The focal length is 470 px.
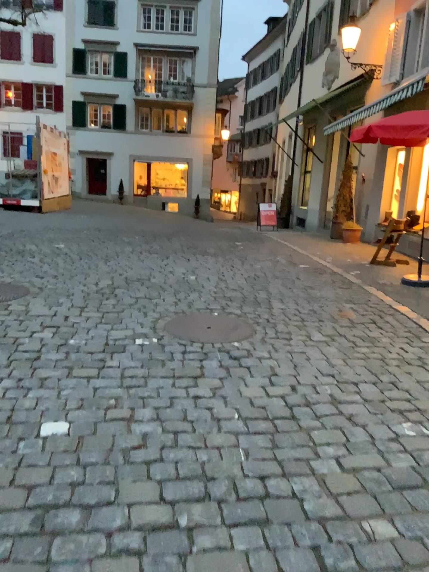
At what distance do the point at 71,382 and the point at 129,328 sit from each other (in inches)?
40.4

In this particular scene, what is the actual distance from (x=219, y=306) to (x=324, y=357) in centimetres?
138

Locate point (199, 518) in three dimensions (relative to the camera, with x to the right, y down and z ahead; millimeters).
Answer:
(-58, 934, 1858)

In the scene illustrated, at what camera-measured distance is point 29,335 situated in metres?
3.56

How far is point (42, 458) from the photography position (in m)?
2.15

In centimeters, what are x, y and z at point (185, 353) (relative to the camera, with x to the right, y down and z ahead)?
(-21, 54, 349)

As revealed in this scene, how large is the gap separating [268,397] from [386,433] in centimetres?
70

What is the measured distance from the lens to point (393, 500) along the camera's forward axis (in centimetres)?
202

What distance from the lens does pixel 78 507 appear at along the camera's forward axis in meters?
1.86

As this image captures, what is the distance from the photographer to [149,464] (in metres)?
2.17

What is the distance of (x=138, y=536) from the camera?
174 cm

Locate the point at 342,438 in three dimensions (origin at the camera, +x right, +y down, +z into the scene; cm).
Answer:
(67, 83, 249)

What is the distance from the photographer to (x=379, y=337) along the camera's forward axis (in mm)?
4105

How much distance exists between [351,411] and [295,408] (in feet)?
1.06

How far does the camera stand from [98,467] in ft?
6.97

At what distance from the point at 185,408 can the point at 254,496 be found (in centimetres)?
79

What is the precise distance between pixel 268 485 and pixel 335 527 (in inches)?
13.4

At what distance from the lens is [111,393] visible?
281 cm
